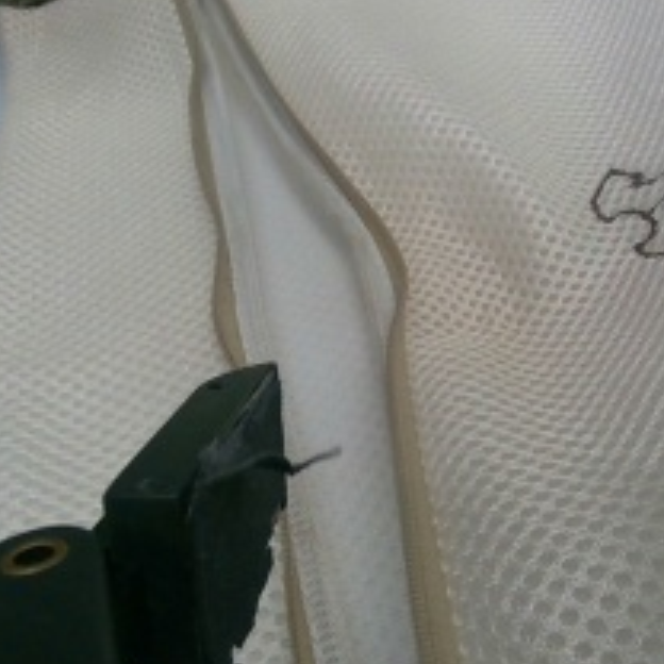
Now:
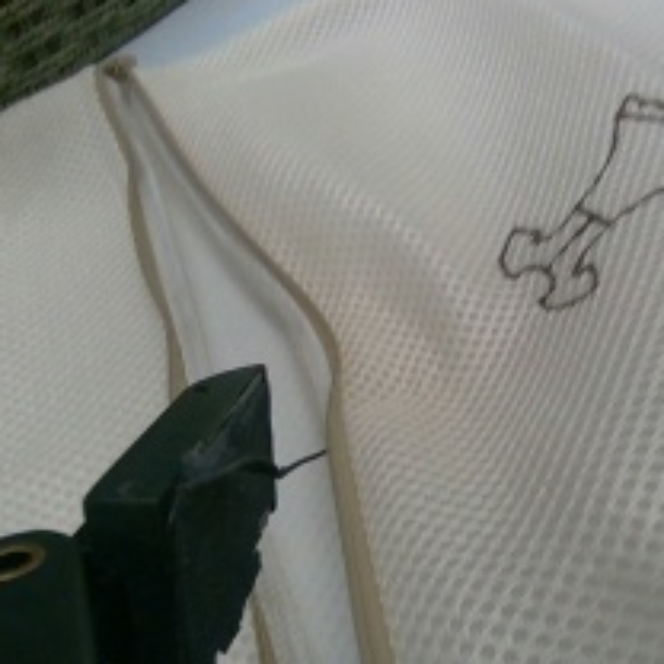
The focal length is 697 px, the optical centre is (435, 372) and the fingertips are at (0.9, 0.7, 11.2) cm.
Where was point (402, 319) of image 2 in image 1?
[477, 251]
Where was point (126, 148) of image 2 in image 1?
[192, 43]
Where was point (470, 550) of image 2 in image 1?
[544, 501]
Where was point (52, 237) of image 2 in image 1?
[104, 128]
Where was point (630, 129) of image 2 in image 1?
out of view
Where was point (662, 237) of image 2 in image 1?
out of view
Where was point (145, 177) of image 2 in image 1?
[210, 75]
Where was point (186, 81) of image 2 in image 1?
out of view
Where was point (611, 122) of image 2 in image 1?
out of view
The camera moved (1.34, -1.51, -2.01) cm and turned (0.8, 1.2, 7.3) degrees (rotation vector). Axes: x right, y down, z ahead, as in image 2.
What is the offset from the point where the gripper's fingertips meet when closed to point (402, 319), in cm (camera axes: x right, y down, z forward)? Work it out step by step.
Same point in image 1: (477, 251)
Lens distortion: small
Corrected for the turn = (477, 251) rotated by (-0.8, -1.2, -7.3) degrees = (447, 258)
Parallax in y = 258 − 319 = -61 px
Pixels from centre = 258 − 372 = -114 px
Depth = (focal length × move down − pixels from centre × move ahead) ÷ parallax = (697 × (-1.51) − (-114) × (-2.01)) ÷ (-61) = (-1052.47 − 229.14) ÷ (-61) = -1281.61 ÷ (-61) = 21.0 cm
Right of the camera = (x − centre x) × depth ÷ focal length = (402 − 435) × 21.0 ÷ 697 = -1.0 cm
Down from the camera = (y − centre y) × depth ÷ focal length = (319 − 372) × 21.0 ÷ 697 = -1.6 cm
Offset = (right, down, depth) − fingertips = (-1.0, -1.6, 21.0) − (0.9, 0.7, 11.2) = (-1.9, -2.3, 9.8) cm
If I closed now, would that point be between the fingertips? no
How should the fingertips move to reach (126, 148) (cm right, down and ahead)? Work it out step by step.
Same point in image 1: (192, 43)
Lens distortion: small
Corrected for the turn = (192, 43) rotated by (-0.8, -1.2, -7.3) degrees = (138, 87)
Parallax in y = 87 − 148 = -61 px
Pixels from centre = 87 − 372 = -285 px
Depth = (focal length × move down − pixels from centre × move ahead) ÷ parallax = (697 × (-1.51) − (-285) × (-2.01)) ÷ (-61) = (-1052.47 − 572.85) ÷ (-61) = -1625.32 ÷ (-61) = 26.6 cm
Right of the camera = (x − centre x) × depth ÷ focal length = (126 − 435) × 26.6 ÷ 697 = -11.8 cm
Down from the camera = (y − centre y) × depth ÷ focal length = (148 − 372) × 26.6 ÷ 697 = -8.5 cm
Offset = (right, down, depth) − fingertips = (-11.8, -8.5, 26.6) − (0.9, 0.7, 11.2) = (-12.7, -9.2, 15.4) cm
If I closed now, would that point be between the fingertips? no
